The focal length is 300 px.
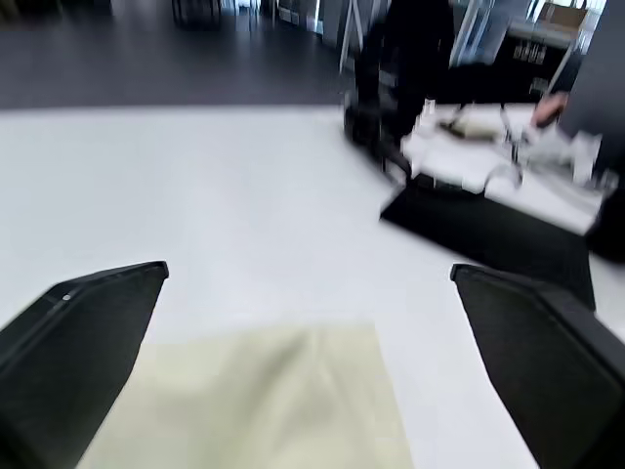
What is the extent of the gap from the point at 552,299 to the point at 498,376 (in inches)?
1.05

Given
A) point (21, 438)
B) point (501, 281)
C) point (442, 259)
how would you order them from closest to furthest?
point (21, 438)
point (501, 281)
point (442, 259)

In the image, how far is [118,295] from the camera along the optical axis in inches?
3.00

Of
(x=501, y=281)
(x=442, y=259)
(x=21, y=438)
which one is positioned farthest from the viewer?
(x=442, y=259)

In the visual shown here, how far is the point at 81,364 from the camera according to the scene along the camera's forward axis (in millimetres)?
64

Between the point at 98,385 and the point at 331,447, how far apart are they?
13.2cm

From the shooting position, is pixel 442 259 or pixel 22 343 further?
pixel 442 259

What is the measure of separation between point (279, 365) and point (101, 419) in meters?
0.124

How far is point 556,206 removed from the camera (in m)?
0.460

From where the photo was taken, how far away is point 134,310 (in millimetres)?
86

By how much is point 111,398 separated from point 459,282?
107 mm

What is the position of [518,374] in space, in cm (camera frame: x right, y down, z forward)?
(4.8, 2.9, 6.9)

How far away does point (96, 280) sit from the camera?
0.233 feet

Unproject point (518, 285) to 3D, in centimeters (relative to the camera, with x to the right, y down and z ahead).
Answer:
(4.9, 0.8, 7.0)

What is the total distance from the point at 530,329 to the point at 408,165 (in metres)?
0.387

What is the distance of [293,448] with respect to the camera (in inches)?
6.20

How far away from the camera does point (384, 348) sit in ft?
0.696

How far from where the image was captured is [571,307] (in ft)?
0.200

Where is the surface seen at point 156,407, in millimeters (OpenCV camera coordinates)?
(-85, 86, 164)

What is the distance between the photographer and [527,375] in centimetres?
6.6

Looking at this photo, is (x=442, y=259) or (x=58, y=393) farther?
(x=442, y=259)

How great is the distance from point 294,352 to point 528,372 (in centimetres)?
15.1

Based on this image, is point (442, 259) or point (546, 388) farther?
point (442, 259)
